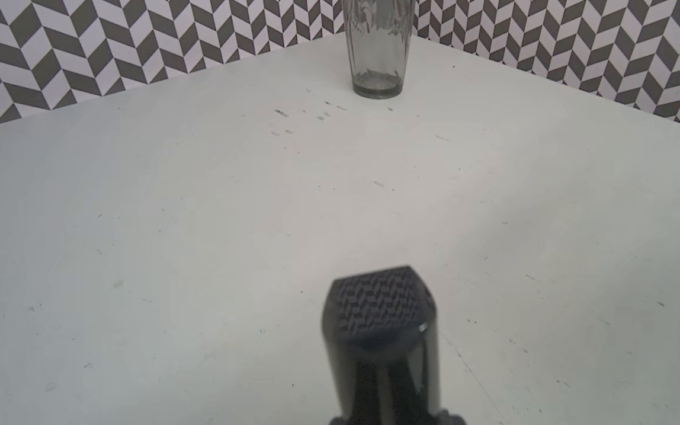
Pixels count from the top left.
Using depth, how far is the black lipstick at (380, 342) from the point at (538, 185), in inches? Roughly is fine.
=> I'd say 12 in.
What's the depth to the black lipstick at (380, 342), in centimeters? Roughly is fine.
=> It's roughly 8 cm from the lens.
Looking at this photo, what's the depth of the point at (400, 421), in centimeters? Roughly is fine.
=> Approximately 8 cm.
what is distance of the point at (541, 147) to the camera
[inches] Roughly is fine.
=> 14 in from the camera.
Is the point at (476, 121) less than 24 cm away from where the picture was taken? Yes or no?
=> no
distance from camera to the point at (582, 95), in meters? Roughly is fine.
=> The depth is 0.46 m.
